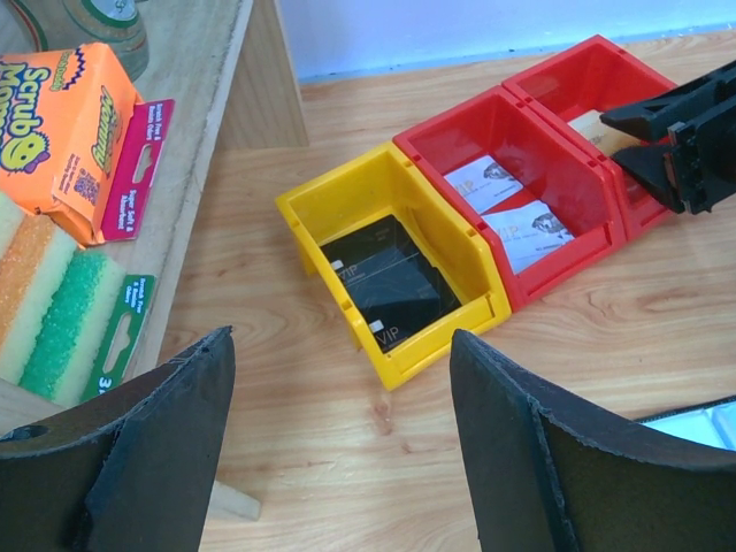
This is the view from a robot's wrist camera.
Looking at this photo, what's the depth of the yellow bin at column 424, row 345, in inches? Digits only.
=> 15.1
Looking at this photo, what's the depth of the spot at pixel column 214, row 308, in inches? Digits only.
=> 18.2
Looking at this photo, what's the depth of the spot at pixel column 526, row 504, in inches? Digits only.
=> 3.4
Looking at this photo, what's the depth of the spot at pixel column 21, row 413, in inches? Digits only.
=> 5.5
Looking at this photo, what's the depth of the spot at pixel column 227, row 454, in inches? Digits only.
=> 15.4
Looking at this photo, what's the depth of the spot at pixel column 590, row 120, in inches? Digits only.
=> 20.4
